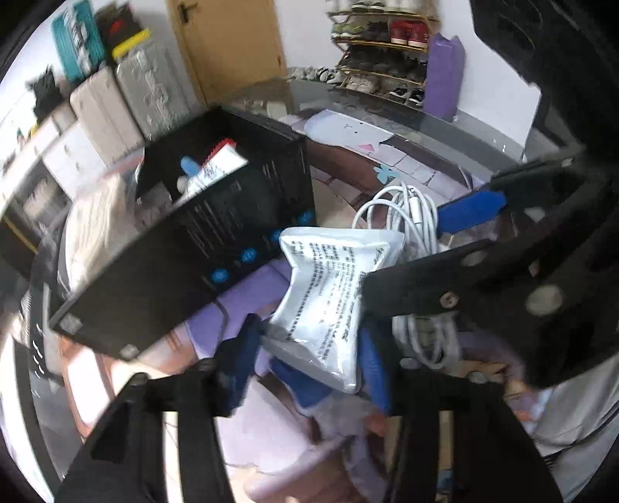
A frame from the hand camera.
does point (221, 303) sit further than 9 centimeters away from the lens
Yes.
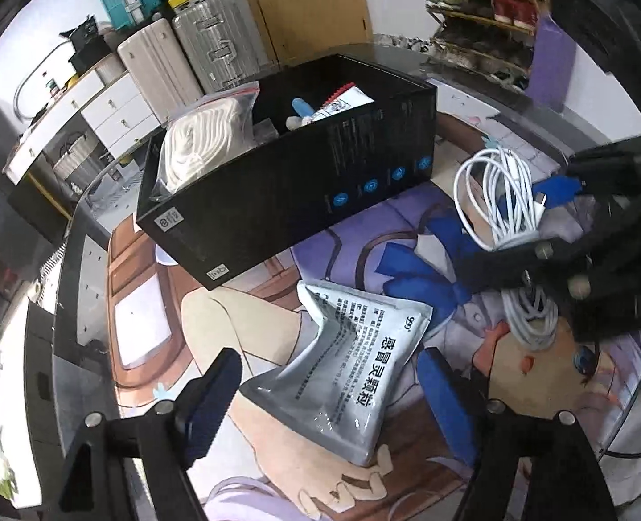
does point (464, 246) sit further than 20 centimeters away from the lens
No.
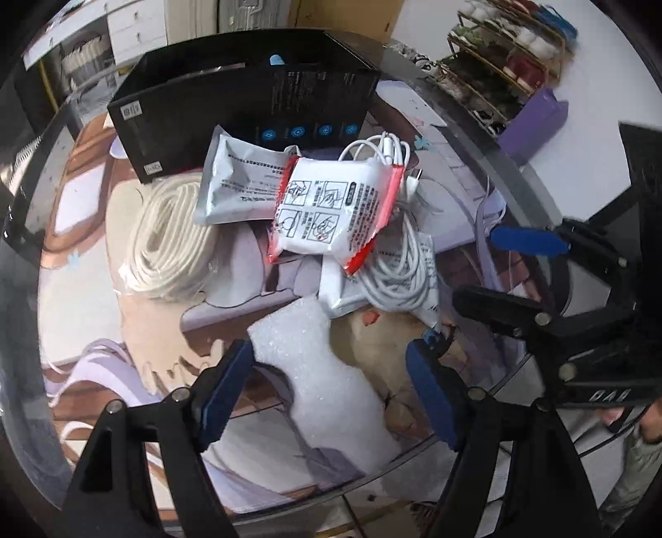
does point (278, 269) sit further than 10 centimeters away from the lens
Yes.
